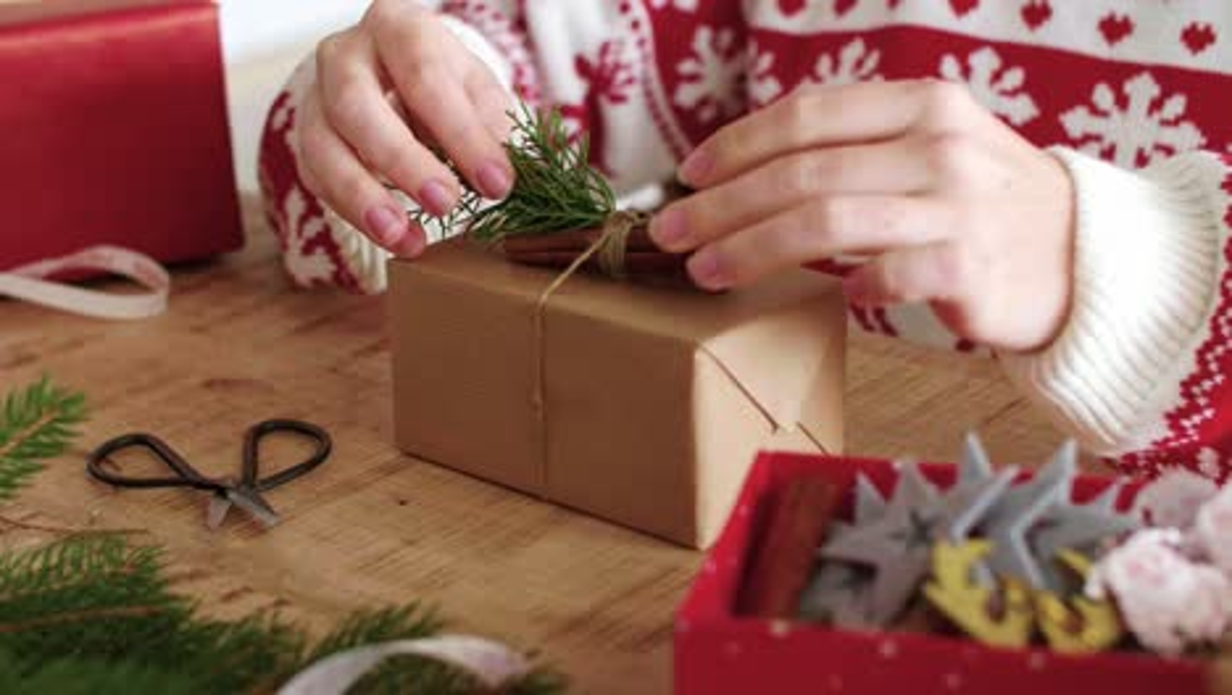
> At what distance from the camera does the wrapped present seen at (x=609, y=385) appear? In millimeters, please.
914
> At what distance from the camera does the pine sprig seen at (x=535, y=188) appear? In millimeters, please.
970
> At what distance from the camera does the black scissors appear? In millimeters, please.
945
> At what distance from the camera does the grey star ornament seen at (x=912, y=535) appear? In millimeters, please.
755
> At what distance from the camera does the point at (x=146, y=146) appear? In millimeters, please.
1200
